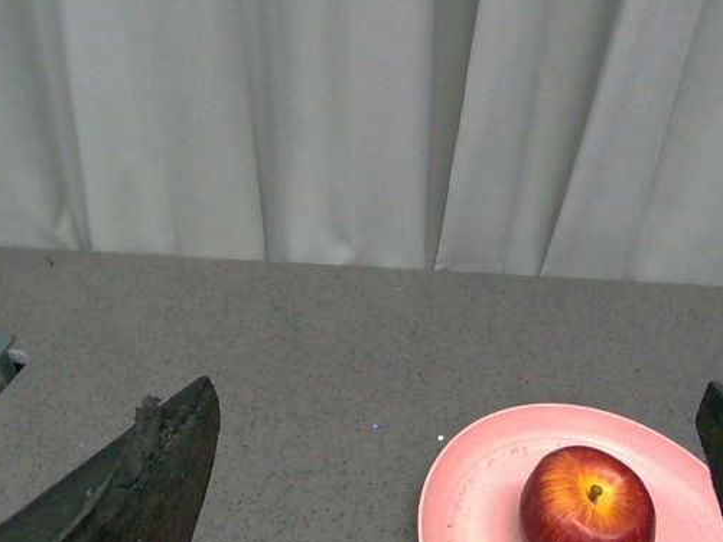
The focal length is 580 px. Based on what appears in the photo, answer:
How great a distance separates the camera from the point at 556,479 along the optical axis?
33.4 cm

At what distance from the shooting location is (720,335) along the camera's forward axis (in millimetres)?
599

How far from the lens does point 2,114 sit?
62.6cm

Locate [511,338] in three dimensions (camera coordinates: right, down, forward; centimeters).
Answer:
(15.4, 6.9, 58.0)

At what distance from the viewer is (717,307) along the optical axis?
2.113 feet

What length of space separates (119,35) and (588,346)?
55.3 cm

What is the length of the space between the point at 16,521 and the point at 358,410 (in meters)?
0.430

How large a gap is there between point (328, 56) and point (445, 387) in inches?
13.27

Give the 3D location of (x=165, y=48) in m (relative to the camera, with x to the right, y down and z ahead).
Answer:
(-0.188, -0.215, 0.575)

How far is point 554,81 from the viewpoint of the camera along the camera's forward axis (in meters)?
0.570

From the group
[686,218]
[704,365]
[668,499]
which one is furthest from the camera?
[686,218]

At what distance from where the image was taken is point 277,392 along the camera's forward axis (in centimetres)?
50.2

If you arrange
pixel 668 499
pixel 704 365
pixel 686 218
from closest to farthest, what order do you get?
pixel 668 499 < pixel 704 365 < pixel 686 218

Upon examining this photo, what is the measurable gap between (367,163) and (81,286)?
33.3cm

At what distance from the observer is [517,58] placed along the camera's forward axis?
0.548 metres

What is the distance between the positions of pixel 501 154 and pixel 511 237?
108 mm

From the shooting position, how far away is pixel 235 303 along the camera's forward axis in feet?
2.020

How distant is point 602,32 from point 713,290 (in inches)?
13.79

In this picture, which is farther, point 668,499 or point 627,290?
point 627,290

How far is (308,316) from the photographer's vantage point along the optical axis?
1.967 ft

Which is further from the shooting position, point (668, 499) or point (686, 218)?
point (686, 218)

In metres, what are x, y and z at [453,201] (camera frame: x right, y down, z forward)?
(0.102, -0.076, 0.630)

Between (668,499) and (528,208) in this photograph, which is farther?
(528,208)
